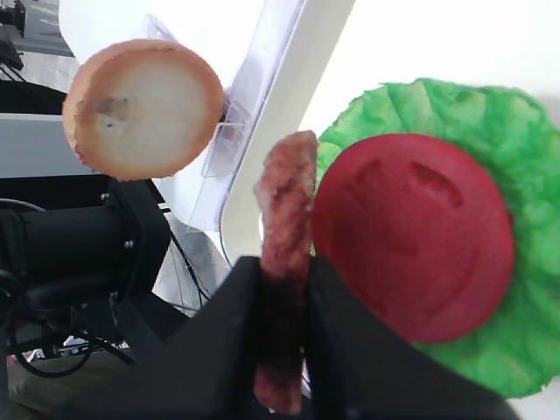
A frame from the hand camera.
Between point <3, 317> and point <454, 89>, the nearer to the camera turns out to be point <454, 89>.
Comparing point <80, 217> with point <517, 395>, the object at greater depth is point <80, 217>.
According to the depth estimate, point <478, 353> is 15.2 centimeters from the camera.
